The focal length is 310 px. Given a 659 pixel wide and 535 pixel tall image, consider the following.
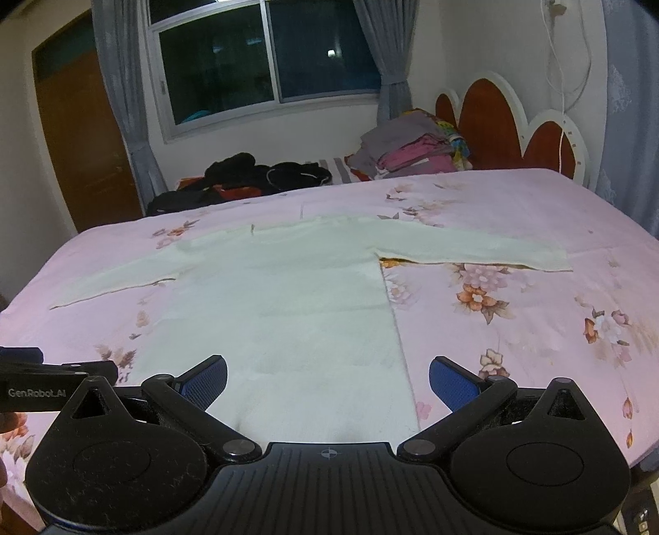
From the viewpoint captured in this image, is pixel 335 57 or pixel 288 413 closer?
pixel 288 413

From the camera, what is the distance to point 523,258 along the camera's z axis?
503 mm

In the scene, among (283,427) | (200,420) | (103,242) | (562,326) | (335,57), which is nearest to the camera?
(200,420)

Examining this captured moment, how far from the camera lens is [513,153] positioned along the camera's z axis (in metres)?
1.251

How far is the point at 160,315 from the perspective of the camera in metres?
0.483

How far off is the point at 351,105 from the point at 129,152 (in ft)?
5.795

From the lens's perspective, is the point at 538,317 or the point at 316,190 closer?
the point at 538,317

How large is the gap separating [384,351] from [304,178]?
1401 mm

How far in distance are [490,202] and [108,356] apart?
0.904 metres

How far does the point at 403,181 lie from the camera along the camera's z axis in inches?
33.69

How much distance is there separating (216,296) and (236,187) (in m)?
1.246

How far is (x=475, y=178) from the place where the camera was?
83.9 cm

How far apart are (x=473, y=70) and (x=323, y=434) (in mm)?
2094

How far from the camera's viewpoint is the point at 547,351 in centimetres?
33.6

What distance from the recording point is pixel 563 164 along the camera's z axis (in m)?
0.908

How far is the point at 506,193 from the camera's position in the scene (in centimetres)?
74.0

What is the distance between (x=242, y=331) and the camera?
0.436 m

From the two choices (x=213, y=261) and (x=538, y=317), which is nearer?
(x=538, y=317)

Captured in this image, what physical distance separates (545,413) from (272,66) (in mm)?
2461

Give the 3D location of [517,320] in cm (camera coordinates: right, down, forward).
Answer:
(27.4, 5.4, 38.9)

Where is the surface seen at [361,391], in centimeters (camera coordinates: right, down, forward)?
(3.6, 12.4, 33.7)

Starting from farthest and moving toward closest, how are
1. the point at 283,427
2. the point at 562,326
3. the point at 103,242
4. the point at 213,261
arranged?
the point at 103,242, the point at 213,261, the point at 562,326, the point at 283,427

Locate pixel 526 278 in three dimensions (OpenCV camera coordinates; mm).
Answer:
(343, -9, 458)
